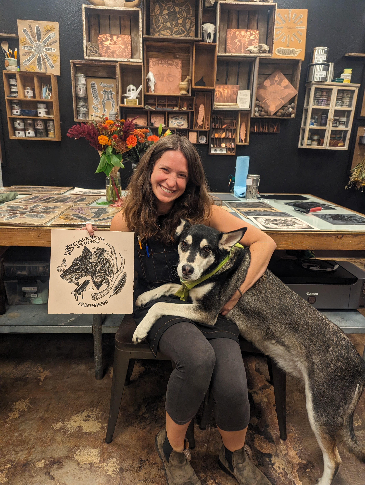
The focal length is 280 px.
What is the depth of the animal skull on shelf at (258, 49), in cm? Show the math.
Edge pixels: (246, 49), (269, 48)
True span ~ 25.8 cm
Span in the image = sqrt((269 - 246)**2 + (49 - 48)**2) = 23 px
Distance from the camera = focal length * true span / span in the image = 280 * 25.8 / 23 = 314.1 cm
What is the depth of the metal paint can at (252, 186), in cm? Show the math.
Edge pixels: (253, 174), (250, 199)
True span ~ 26.7 cm
Span in the image = sqrt((253 - 250)**2 + (199 - 174)**2) = 25 px
Distance from the camera = focal length * true span / span in the image = 280 * 26.7 / 25 = 299.0 cm
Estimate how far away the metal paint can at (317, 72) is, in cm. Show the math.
Edge pixels: (307, 71), (328, 71)
True span ~ 23.9 cm
Span in the image = 328 - 307 = 21 px
Distance from the camera = focal length * true span / span in the image = 280 * 23.9 / 21 = 318.7 cm
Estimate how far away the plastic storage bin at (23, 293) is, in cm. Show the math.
Edge pixels: (5, 291), (48, 291)
True span ~ 37.1 cm
Span in the image = 48 - 5 = 43 px
Distance from the camera = focal length * true span / span in the image = 280 * 37.1 / 43 = 241.6 cm
